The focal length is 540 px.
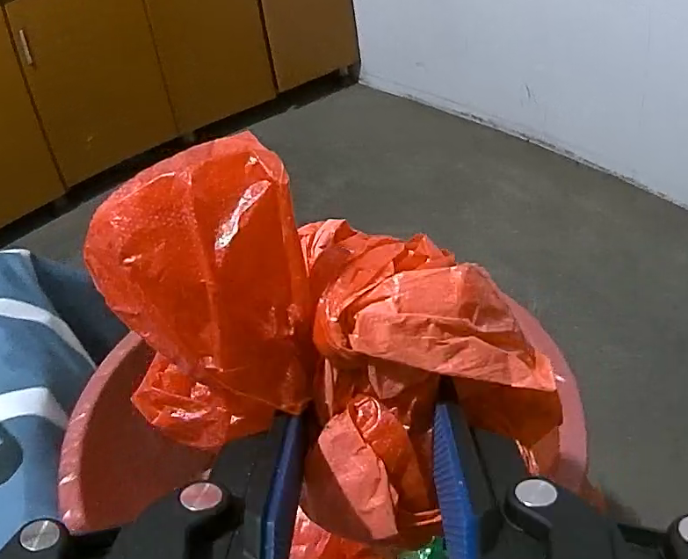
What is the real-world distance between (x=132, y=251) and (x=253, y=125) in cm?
186.0

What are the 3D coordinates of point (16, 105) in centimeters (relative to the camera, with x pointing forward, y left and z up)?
(130.6, 95.7, 48.9)

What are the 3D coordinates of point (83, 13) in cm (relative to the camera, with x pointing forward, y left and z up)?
(129.3, 76.2, 75.1)

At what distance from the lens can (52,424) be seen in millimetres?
291

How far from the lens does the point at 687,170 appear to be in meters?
1.082

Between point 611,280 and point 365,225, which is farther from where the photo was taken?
point 365,225

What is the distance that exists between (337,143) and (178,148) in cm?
55.6

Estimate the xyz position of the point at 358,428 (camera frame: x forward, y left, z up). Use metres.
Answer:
(0.100, -0.002, -0.028)

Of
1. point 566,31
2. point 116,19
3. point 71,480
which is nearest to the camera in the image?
point 71,480

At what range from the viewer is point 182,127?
167.4 centimetres

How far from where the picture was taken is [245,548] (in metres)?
0.069

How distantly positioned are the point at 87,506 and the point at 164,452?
9.9 centimetres

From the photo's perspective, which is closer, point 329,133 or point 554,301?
point 554,301

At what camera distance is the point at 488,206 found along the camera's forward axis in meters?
1.258

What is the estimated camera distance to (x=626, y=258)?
41.08 inches

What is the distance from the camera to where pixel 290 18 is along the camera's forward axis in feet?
5.540

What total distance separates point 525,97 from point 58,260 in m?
1.381

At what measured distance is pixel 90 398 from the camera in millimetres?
285

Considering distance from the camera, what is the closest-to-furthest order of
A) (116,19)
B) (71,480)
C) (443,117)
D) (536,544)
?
(536,544) < (71,480) < (116,19) < (443,117)

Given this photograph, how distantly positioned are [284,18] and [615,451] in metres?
1.611

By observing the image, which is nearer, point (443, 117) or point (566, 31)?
point (566, 31)

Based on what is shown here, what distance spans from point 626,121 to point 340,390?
133.4cm

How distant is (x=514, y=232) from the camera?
116.9 centimetres
